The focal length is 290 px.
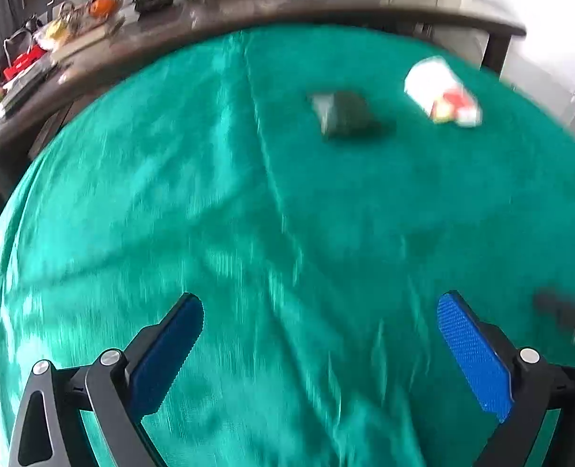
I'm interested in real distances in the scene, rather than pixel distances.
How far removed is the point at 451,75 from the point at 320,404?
27.6cm

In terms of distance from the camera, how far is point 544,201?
154 millimetres

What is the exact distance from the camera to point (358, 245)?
0.492 feet

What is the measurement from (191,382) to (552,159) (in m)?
0.325

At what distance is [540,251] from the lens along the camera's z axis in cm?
13.4

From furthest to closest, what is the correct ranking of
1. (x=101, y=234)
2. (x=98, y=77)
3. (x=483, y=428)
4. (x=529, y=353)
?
1. (x=98, y=77)
2. (x=101, y=234)
3. (x=483, y=428)
4. (x=529, y=353)

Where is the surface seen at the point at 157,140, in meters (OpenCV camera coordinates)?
(-0.111, -0.075, 0.217)

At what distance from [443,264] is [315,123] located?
0.140m

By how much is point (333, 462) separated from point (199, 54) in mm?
413

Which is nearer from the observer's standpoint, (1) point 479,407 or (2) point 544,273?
(1) point 479,407

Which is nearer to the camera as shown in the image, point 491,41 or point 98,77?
point 98,77

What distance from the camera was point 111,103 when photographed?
0.273 m

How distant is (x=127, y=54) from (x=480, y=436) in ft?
1.700

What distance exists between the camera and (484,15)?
1.243ft

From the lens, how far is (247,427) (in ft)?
0.345

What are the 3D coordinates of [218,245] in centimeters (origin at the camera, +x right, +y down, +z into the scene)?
(-3.8, 0.7, 15.7)

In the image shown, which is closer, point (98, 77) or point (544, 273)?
point (544, 273)

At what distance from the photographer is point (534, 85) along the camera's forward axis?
113.5 cm

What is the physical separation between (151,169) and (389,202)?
16.9 cm

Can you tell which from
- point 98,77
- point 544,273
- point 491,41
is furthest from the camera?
point 491,41

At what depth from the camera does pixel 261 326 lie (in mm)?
131

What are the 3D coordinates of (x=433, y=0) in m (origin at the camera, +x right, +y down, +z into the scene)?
(0.297, -0.499, 0.407)

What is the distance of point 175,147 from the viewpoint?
0.685ft
